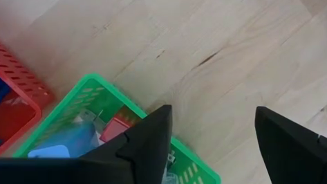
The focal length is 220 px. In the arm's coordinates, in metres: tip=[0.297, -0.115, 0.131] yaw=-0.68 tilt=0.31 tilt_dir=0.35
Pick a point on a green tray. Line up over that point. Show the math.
Green tray: pixel (93, 88)
Where the gripper would land: (181, 83)
Offset right in the image ≈ -0.083 m
Offset up in the image ≈ 0.001 m
Image right, in the arm's axes = (cos(yaw), sin(yaw)) = (cos(-0.68), sin(-0.68)) = (0.778, -0.629)
Image up, in the arm's axes = (-sin(yaw), cos(yaw)) = (0.629, 0.778)
Move = offset right · image right + offset up · image up = -0.083 · (0.778, -0.629) + 0.001 · (0.629, 0.778) = (-0.064, 0.053) m
New position = tip + move = (0.297, -0.115) + (-0.064, 0.053) = (0.233, -0.062) m
Length of the move = √((-0.064)² + 0.053²) = 0.083 m
Lined up to begin with (within 0.02 m)? 0.083 ≥ 0.02, so no
